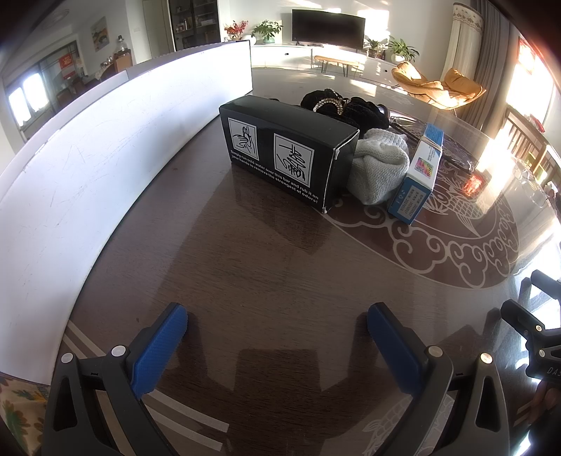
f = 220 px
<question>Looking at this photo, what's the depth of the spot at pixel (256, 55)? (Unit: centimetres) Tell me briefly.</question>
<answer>The depth of the spot at pixel (256, 55) is 199.9cm.</answer>
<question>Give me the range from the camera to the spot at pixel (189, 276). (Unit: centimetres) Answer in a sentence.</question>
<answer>From where the picture was taken, the spot at pixel (189, 276) is about 13.0cm away.</answer>
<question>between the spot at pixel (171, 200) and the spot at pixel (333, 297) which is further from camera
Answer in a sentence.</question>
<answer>Between the spot at pixel (333, 297) and the spot at pixel (171, 200), the one that lies farther from the camera is the spot at pixel (171, 200).</answer>
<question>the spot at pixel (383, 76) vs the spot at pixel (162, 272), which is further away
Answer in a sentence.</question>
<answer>For the spot at pixel (383, 76) versus the spot at pixel (162, 272), the deeper object is the spot at pixel (383, 76).</answer>
